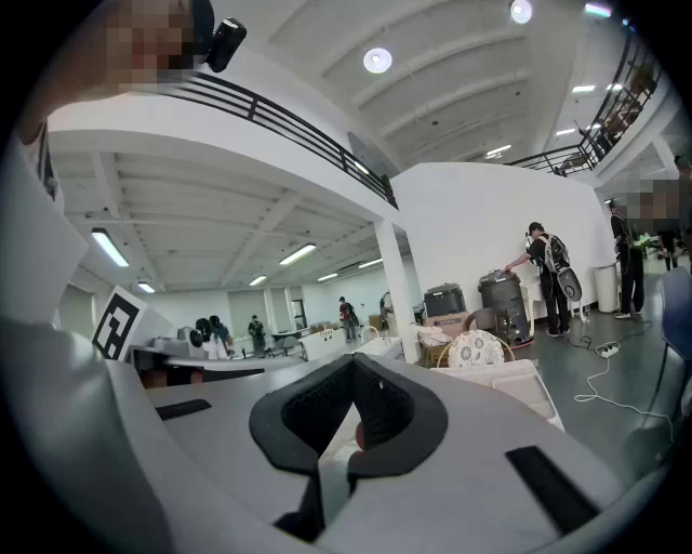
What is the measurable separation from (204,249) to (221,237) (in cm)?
58.8

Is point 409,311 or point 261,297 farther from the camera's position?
point 261,297

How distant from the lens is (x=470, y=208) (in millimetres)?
2376

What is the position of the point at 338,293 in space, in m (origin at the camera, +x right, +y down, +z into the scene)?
(-0.441, 0.669, 5.897)

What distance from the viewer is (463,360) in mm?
973

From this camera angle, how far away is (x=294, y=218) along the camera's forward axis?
239.5 cm

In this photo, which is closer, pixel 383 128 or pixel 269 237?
pixel 269 237

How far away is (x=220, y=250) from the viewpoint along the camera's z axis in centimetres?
269.6

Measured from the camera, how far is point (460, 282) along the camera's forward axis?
2535mm

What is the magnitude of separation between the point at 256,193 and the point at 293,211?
25.39 inches

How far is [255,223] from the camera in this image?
2243 millimetres

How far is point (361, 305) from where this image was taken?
18.865ft

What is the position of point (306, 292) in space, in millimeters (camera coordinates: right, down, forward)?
(-1661, 644, 5939)

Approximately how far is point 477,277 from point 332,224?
271.5cm

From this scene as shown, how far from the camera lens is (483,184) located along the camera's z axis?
218.5 centimetres

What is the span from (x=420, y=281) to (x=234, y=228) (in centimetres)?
335.1

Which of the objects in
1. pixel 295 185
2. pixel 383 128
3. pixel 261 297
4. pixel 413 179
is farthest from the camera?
pixel 261 297

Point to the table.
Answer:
[508, 379]
